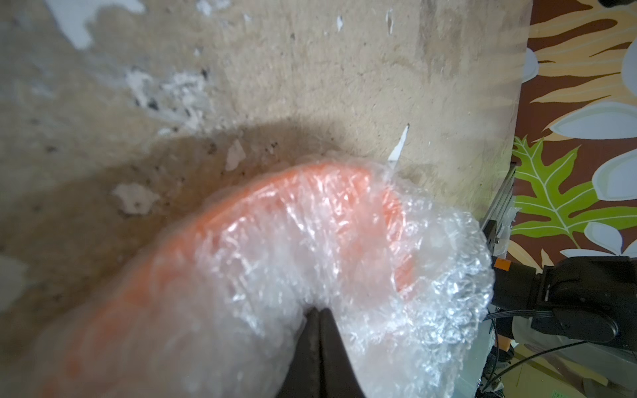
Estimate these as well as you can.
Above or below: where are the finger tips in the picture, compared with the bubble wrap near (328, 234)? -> Below.
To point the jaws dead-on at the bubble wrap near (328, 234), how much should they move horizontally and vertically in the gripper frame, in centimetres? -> 0.5 centimetres right and 3.5 centimetres up.
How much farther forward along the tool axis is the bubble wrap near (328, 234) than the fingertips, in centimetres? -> Approximately 1.1 centimetres.
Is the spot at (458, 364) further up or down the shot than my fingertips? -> Down.
